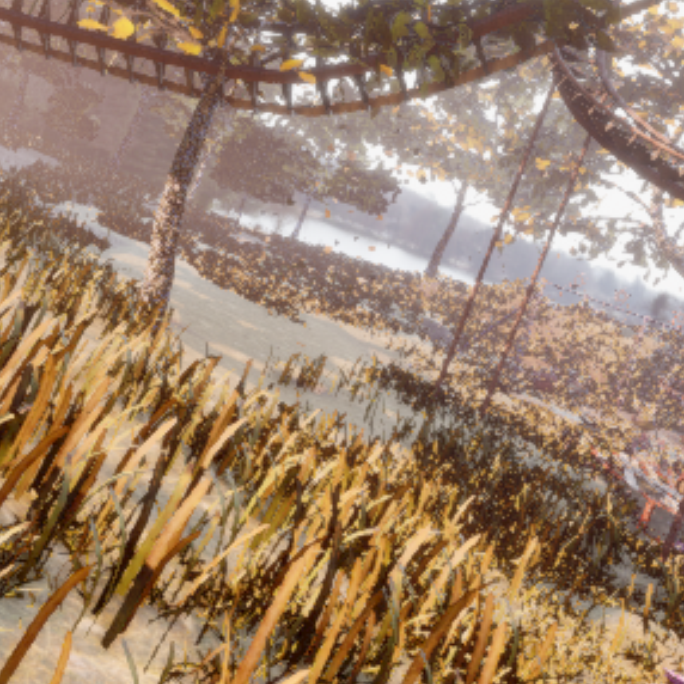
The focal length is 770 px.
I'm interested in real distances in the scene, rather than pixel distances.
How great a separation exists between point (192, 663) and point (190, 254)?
35661 millimetres

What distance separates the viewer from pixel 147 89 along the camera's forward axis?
70467 mm

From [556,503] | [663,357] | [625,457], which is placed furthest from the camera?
[663,357]

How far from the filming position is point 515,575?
13937 mm

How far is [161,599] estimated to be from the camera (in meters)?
5.83

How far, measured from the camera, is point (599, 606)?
15323 millimetres

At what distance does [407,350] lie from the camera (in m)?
38.4

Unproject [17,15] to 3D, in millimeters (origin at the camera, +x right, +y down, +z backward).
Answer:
(-8812, -8888, -18544)

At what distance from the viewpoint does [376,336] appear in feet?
127

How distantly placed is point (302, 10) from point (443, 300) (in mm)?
47740

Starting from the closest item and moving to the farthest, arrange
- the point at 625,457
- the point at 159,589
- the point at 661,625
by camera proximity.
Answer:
1. the point at 159,589
2. the point at 661,625
3. the point at 625,457

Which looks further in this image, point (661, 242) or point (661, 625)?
point (661, 242)

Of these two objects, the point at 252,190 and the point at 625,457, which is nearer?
the point at 625,457

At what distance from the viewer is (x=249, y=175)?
62074 mm

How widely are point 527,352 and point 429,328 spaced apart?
14.2 metres

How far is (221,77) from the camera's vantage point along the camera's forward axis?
57.6ft

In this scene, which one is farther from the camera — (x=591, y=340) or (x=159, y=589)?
(x=591, y=340)

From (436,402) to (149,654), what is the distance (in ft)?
72.7

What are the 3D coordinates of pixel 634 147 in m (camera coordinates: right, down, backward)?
(8.17, -5.81, -23.01)

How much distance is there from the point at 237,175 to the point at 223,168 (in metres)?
1.66

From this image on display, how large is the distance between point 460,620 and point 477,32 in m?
12.7

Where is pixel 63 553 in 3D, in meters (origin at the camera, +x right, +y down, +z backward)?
(-2.11, 1.53, -5.78)

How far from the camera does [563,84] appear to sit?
25089 mm
